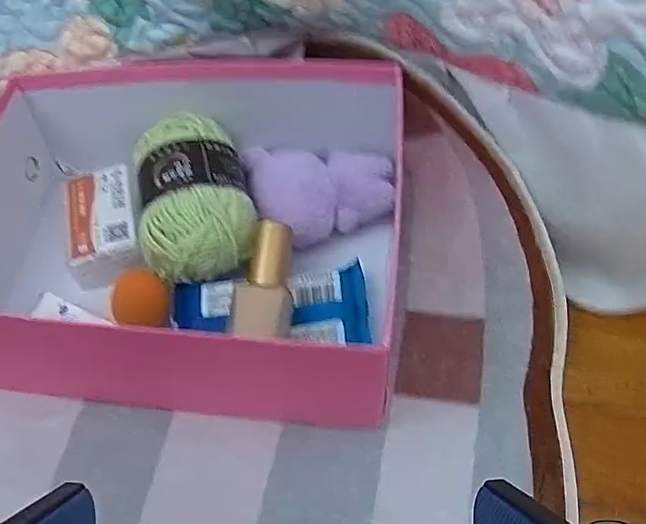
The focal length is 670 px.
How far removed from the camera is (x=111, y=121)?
1.590ft

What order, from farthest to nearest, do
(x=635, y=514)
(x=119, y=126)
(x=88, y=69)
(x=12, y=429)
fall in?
(x=119, y=126) → (x=88, y=69) → (x=12, y=429) → (x=635, y=514)

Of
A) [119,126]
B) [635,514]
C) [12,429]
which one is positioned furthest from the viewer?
[119,126]

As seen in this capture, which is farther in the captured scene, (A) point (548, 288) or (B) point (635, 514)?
(A) point (548, 288)

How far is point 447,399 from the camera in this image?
41.5cm

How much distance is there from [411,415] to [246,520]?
0.394 ft

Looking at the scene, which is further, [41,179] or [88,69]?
[41,179]

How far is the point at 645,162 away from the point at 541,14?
109mm

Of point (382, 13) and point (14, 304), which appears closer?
point (382, 13)

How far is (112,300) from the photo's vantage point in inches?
17.00

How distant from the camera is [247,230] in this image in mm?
431

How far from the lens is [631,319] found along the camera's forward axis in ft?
1.504

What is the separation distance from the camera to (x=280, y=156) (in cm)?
47.8

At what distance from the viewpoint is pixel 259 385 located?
1.183 feet

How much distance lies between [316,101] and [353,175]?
0.188 ft

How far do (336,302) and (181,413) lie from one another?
0.395ft

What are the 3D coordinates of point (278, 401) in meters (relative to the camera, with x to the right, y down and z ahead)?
(-0.025, 0.079, 0.379)

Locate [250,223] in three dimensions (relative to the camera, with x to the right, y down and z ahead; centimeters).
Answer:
(-4.6, -2.5, 43.3)

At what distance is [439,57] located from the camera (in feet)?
1.343

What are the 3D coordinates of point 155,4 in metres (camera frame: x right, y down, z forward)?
(-0.116, -0.186, 0.447)

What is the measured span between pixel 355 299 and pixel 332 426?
0.264 feet

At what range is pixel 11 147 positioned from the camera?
1.509 feet

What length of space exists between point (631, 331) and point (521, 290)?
9.5cm
